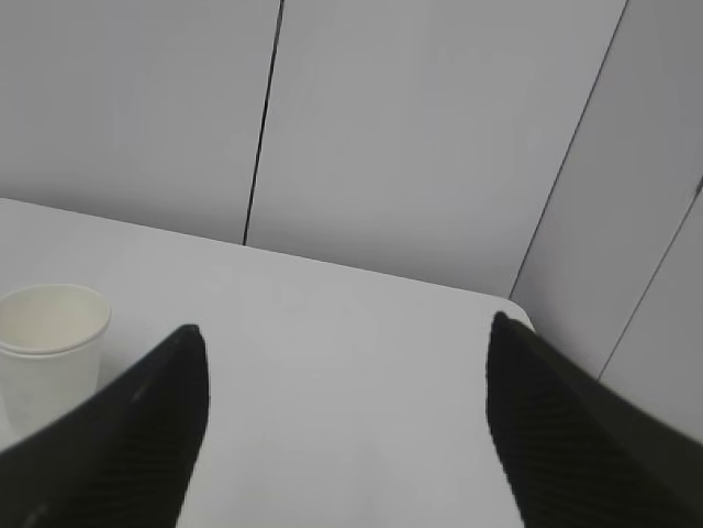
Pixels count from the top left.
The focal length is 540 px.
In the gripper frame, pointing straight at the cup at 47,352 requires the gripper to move down.
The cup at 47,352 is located 10.9 in from the end effector's fingertips.
